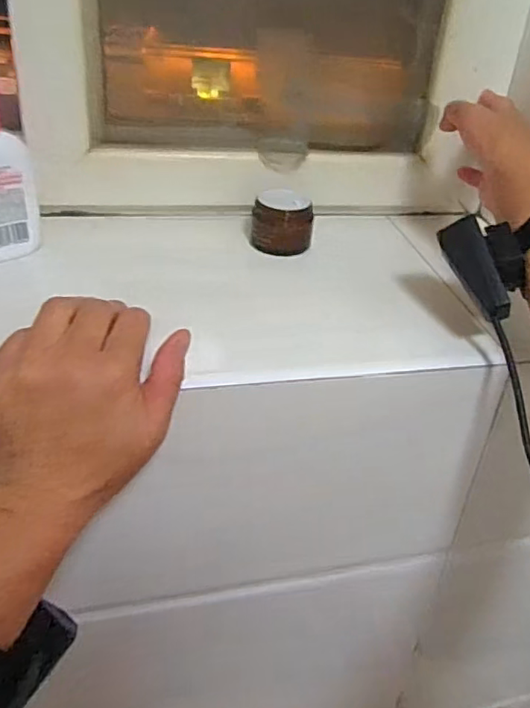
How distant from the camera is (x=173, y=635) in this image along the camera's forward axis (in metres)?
0.633

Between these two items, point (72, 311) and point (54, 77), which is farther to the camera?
point (54, 77)

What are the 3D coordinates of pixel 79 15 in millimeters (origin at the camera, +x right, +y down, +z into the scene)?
(-145, -267, 428)

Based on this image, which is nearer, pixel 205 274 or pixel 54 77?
pixel 54 77

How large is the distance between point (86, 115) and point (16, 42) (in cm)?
7.2

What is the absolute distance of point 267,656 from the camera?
657 millimetres

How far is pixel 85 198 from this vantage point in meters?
0.500

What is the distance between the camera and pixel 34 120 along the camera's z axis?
0.459 m

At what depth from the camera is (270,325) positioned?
570mm

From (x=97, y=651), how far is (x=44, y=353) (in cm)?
38.2

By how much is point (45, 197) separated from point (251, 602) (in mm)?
451

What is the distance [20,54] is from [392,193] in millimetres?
357

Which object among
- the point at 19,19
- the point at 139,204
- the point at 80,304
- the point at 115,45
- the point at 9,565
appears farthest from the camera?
the point at 139,204

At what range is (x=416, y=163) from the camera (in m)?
0.552

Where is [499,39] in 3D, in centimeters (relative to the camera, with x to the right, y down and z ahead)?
(21.9, -29.7, 49.2)

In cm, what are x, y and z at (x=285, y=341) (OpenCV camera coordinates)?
(2.1, -1.9, 57.7)

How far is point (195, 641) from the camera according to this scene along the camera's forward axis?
63.9 cm

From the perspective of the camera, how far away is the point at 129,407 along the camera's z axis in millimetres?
339

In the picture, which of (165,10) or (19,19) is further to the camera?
(165,10)

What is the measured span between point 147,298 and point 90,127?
0.154 metres

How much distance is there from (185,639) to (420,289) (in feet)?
1.395

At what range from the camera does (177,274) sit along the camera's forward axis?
527mm

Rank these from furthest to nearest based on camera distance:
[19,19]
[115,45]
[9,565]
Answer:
[115,45] > [19,19] > [9,565]
